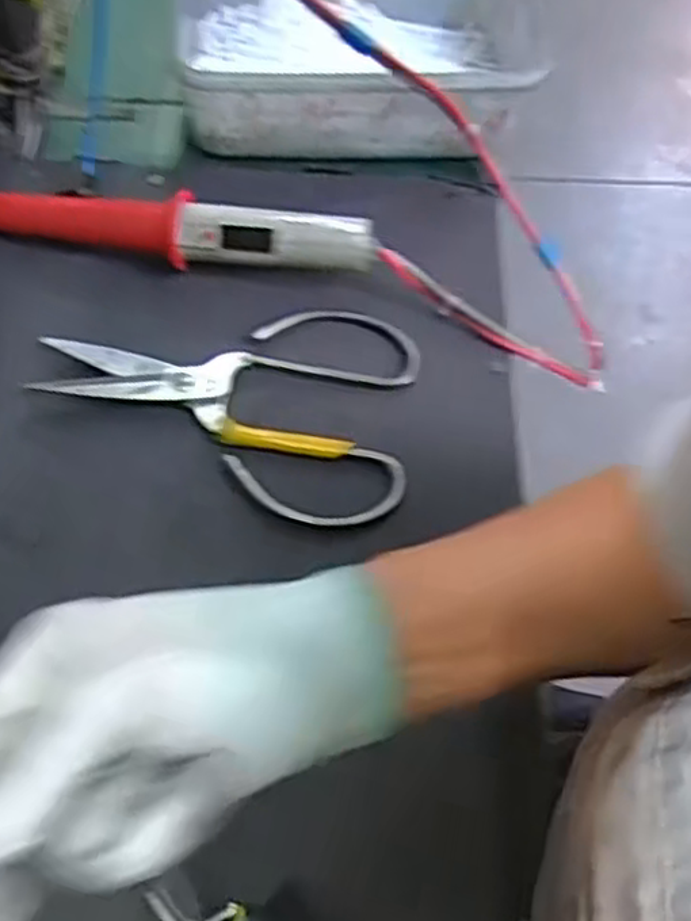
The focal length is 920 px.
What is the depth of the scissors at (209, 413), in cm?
48.3
